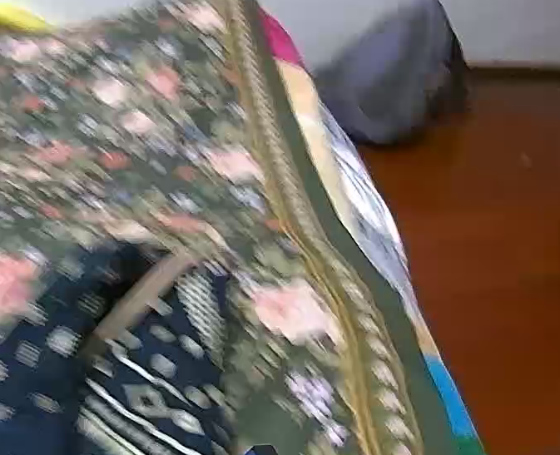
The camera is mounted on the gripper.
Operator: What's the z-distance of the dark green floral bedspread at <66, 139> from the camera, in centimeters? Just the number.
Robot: 57.4
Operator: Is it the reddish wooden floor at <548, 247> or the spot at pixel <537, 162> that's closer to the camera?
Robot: reddish wooden floor at <548, 247>
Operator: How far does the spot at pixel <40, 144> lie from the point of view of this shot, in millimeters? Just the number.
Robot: 568
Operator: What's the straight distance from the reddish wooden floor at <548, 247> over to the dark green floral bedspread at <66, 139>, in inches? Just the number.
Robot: 42.9
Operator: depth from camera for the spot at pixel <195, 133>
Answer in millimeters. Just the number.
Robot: 581
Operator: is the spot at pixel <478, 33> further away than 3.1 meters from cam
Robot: No.
